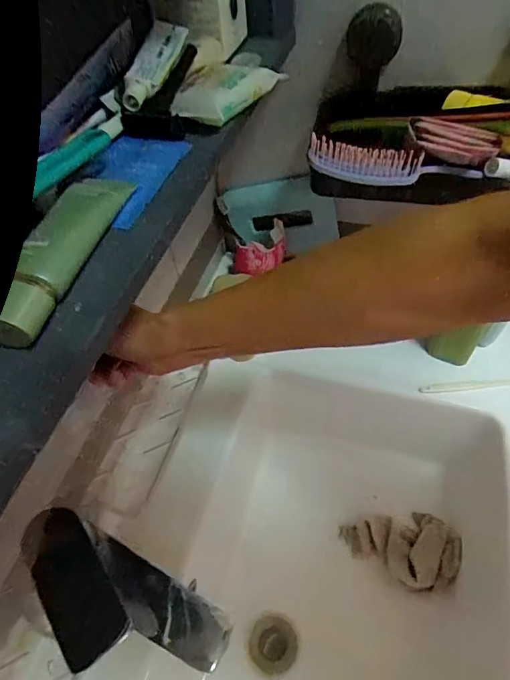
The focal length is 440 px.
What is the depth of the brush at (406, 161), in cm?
43.6
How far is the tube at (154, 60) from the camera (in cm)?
34.5
